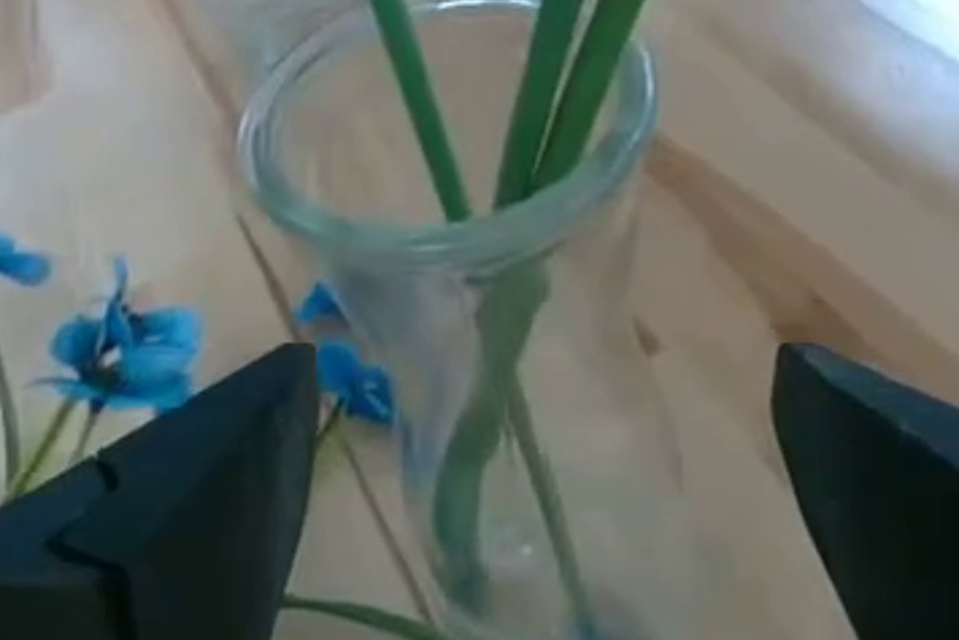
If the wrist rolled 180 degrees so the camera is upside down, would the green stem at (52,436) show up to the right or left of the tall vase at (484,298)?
right
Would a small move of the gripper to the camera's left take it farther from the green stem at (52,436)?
no
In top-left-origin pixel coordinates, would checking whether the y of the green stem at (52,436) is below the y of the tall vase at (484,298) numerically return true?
no
